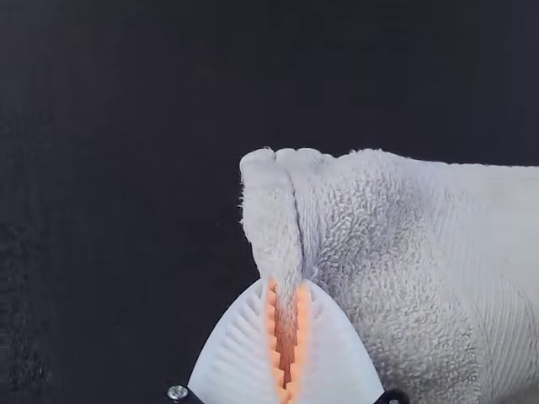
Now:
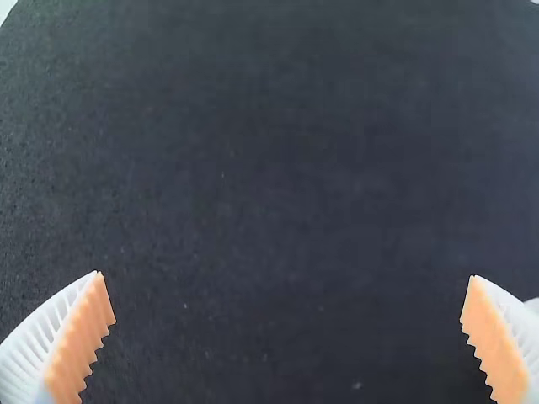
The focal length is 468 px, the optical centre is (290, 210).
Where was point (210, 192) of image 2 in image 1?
[185, 40]
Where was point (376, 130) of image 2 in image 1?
out of view
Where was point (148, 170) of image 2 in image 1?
[117, 31]
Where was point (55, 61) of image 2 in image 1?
out of view
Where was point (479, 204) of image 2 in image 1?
[497, 45]
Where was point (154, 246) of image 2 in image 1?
[122, 103]
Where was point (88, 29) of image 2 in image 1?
out of view
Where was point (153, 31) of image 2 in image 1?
out of view
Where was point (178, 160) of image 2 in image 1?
[150, 16]
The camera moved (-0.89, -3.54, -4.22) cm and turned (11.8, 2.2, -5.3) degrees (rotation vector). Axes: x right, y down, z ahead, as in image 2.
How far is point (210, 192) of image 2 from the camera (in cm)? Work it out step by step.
Same point in image 1: (185, 40)
Lens distortion: too large to triangulate
Depth by eye: about 27.5 cm
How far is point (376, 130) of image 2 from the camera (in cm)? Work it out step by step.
Same point in image 1: out of view, so can't triangulate
Depth by eye: about 34.0 cm
